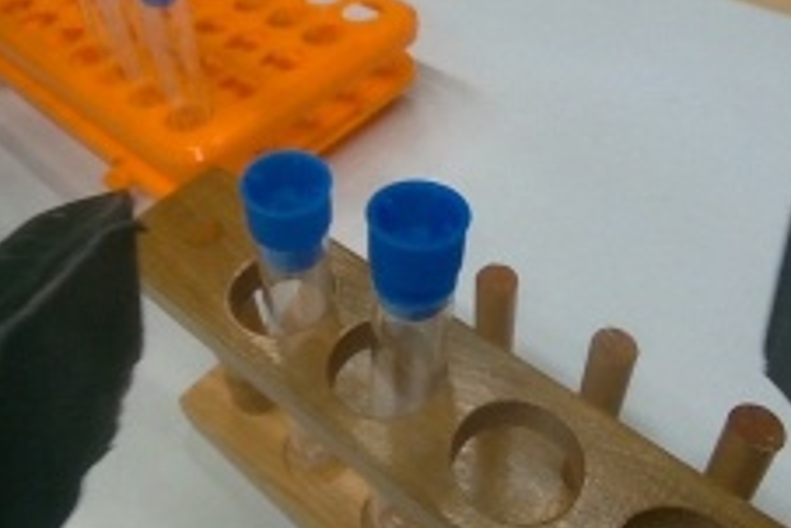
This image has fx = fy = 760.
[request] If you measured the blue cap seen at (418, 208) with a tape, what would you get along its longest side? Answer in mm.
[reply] 22 millimeters.
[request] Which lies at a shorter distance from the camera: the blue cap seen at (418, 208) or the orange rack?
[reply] The blue cap.
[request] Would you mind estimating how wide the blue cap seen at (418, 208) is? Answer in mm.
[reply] 14 millimeters.
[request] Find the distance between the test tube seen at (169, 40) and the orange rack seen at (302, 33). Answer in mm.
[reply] 73 millimeters.
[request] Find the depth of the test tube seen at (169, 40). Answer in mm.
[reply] 245 millimeters.
